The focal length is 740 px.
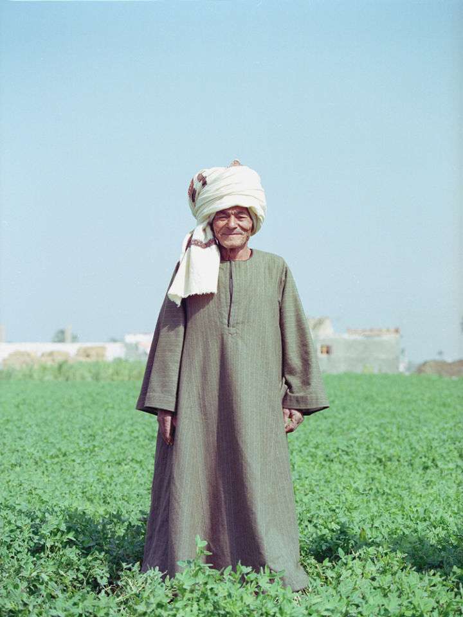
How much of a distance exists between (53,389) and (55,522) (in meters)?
14.4

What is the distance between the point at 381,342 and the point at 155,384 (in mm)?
47666

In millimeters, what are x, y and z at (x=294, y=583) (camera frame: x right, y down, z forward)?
(305, 1342, 3602)

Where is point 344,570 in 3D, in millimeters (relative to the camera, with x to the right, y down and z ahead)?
(583, 1345, 3797)

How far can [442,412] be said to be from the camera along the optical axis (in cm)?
1259

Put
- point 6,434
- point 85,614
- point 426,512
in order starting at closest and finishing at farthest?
point 85,614
point 426,512
point 6,434

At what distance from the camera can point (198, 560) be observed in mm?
3309

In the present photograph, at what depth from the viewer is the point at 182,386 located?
376 centimetres

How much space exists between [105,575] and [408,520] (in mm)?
2025

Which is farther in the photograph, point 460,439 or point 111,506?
point 460,439

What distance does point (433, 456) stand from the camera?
793cm

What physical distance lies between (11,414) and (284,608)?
945 centimetres

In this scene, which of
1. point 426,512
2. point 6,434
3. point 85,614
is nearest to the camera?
point 85,614

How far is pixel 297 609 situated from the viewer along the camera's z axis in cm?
305

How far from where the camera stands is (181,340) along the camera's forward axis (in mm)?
3814

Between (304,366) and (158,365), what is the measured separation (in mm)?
762

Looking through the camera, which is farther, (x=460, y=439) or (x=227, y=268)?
(x=460, y=439)

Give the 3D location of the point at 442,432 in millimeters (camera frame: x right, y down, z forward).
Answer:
(2816, 1650, 9859)

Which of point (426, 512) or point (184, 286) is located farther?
point (426, 512)

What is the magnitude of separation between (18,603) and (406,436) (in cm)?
669

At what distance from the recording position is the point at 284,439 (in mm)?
3801

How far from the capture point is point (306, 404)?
3816 mm

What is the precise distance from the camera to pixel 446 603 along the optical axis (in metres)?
3.39
